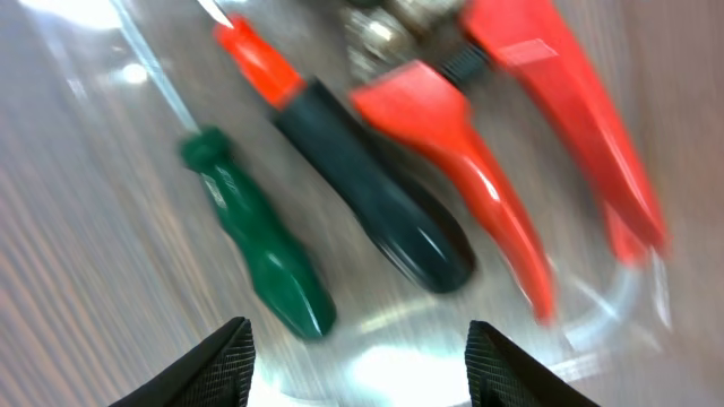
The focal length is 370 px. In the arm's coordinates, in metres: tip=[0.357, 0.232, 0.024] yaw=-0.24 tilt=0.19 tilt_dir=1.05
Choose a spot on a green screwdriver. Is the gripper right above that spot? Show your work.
Green screwdriver: pixel (290, 289)
Going straight down, the gripper lands at: (353, 277)
Gap right in the image ≈ -0.020 m
Gap up in the image ≈ 0.002 m
Image right, in the arm's axes = (cos(yaw), sin(yaw)) = (cos(-0.24), sin(-0.24)) = (0.971, -0.238)
Image up, in the arm's axes = (-sin(yaw), cos(yaw)) = (0.238, 0.971)
Move = gap right × image right + gap up × image up = -0.020 × (0.971, -0.238) + 0.002 × (0.238, 0.971) = (-0.019, 0.007) m
Target = tip + move = (0.357, 0.232) + (-0.019, 0.007) = (0.338, 0.239) m
Length of the move = √((-0.019)² + 0.007²) = 0.02025 m
Lined up (within 0.02 m)? 0.02025 ≥ 0.02, so no
